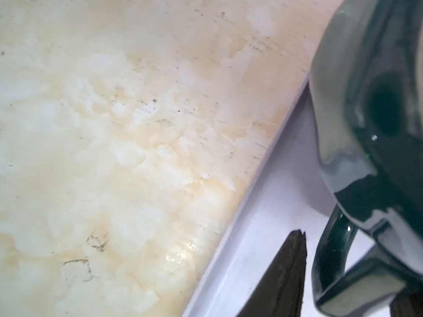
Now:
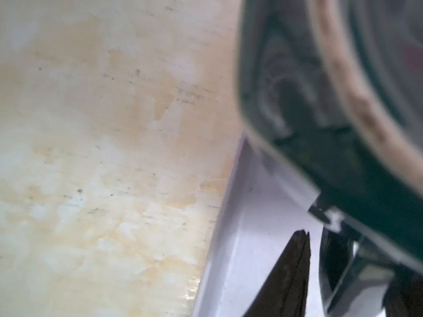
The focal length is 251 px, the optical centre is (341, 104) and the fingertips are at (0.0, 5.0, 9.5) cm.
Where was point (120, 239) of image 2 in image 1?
[177, 151]
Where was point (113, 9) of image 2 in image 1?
out of view
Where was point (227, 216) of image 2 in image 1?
[271, 155]
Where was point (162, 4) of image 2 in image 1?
out of view
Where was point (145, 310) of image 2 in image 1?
[183, 217]
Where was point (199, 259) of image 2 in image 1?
[237, 187]
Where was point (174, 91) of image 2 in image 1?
[249, 37]
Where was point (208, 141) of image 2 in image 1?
[267, 87]
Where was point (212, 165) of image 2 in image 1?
[266, 109]
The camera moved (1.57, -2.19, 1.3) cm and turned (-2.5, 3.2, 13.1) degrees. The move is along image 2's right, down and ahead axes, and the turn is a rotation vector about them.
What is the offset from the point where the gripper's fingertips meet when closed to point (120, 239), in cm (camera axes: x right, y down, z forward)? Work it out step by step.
Match in image 1: (177, 151)
Lens distortion: small
With the camera's turn undone = (177, 151) rotated by (2.5, -3.2, -13.1) degrees = (173, 180)
Parallax in y = 180 − 239 = -59 px
Pixels from centre = 180 − 104 = 76 px
Depth = (focal length × move down − pixels from centre × move ahead) / parallax = (251 × (-2.19) − 76 × 1.3) / (-59) = (-549.69 − 98.8) / (-59) = -648.49 / (-59) = 11.0 cm
Right of the camera ≈ -9.7 cm
Down from the camera ≈ 5.6 cm
Offset = (right, down, depth) − fingertips = (-9.7, 5.6, 11.0) − (0.0, 5.0, 9.5) = (-9.7, 0.6, 1.5) cm
Between the fingers? no
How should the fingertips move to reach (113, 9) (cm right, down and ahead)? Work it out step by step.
Match in image 1: out of view, so can't triangulate
Depth ≈ 12.5 cm
Right of the camera ≈ -11.4 cm
Down from the camera ≈ -4.4 cm
Offset = (right, down, depth) − fingertips = (-11.4, -4.4, 12.5) − (0.0, 5.0, 9.5) = (-11.4, -9.4, 3.0) cm
Between the fingers? no
